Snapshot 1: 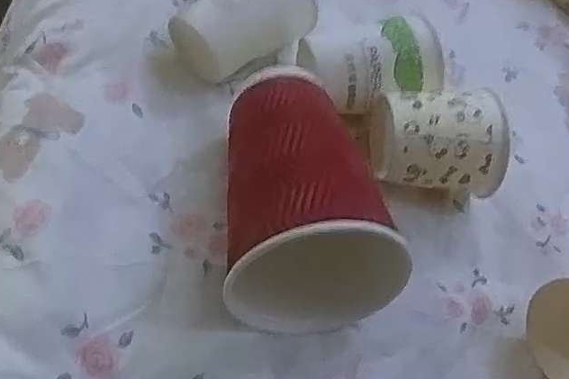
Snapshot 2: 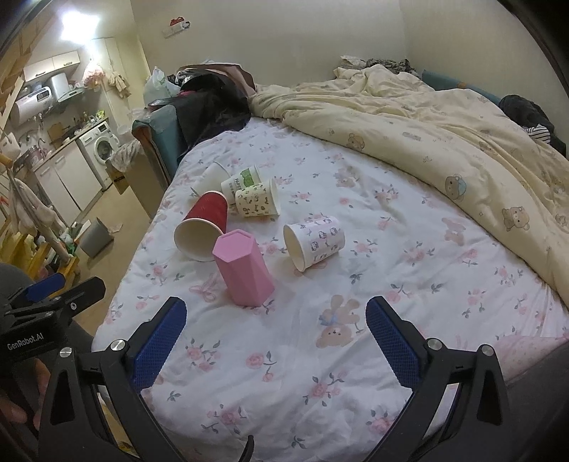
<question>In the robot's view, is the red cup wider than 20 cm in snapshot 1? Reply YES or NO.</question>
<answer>NO</answer>
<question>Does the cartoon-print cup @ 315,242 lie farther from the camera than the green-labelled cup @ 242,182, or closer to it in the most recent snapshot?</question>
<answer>closer</answer>
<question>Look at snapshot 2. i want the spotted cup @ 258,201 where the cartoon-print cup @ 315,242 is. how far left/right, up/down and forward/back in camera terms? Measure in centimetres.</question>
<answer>right by 8.3 cm, then down by 7.0 cm, then back by 9.9 cm</answer>
